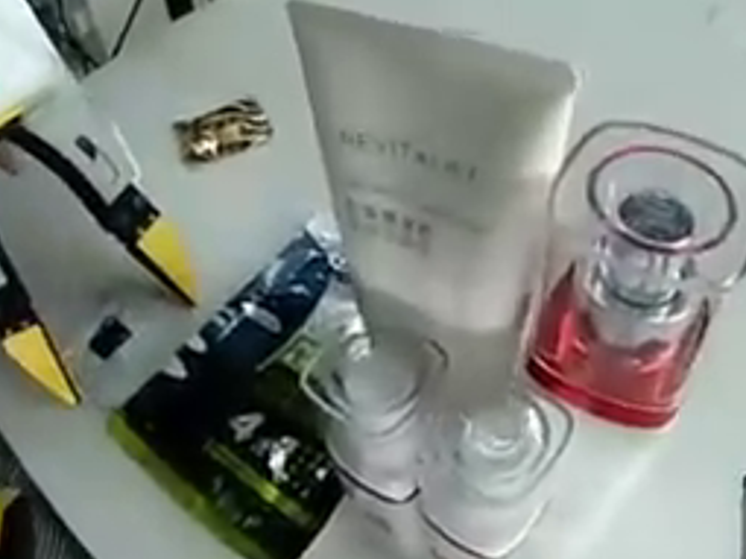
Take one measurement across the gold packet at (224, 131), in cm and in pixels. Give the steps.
Actual size: about 6.3 cm
Edges: (179, 147), (265, 117)
Size in pixels = sqrt((265 - 179)^2 + (147 - 117)^2) = 91 px
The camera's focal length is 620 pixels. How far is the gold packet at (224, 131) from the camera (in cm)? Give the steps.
Depth = focal length * actual size / size in pixels = 620 * 6.3 / 91 = 42.9 cm
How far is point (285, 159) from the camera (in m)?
0.383
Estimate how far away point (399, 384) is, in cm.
13.0
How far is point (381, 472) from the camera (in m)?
0.141
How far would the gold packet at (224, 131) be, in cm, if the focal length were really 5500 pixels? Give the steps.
Depth = focal length * actual size / size in pixels = 5500 * 6.3 / 91 = 380.8 cm
